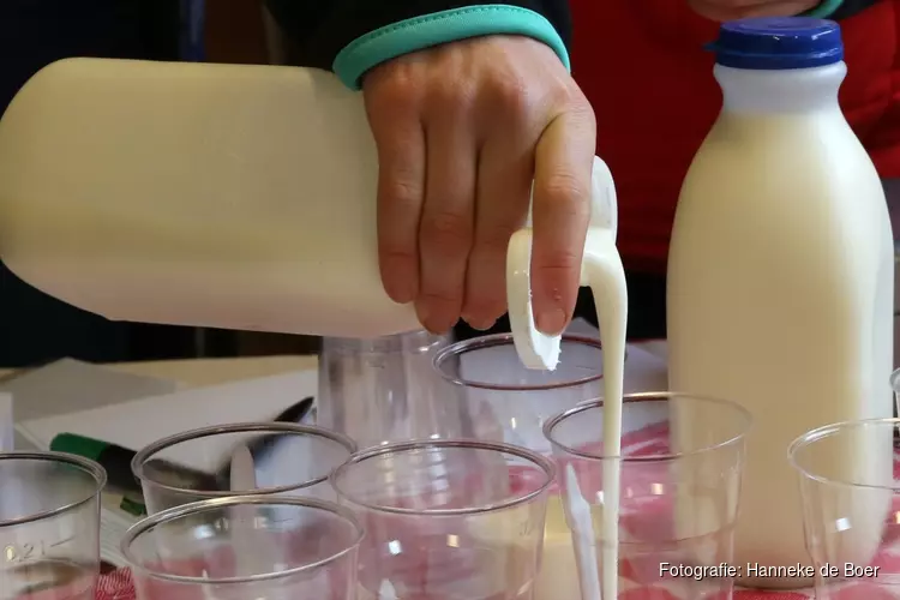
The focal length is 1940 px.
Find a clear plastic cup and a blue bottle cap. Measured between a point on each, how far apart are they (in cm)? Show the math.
Clear plastic cup: pixel (214, 461), depth ≈ 65.1 cm
Blue bottle cap: pixel (779, 43), depth ≈ 64.7 cm
Offset across the image ≈ 23.5 cm
Depth offset = 65.1 - 64.7 = 0.4 cm
Straight-line distance = sqrt(offset across the image^2 + depth offset^2) = sqrt(23.5^2 + 0.4^2) = 23.5 cm
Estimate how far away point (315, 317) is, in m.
0.653
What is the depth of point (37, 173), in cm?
65.5
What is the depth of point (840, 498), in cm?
57.6
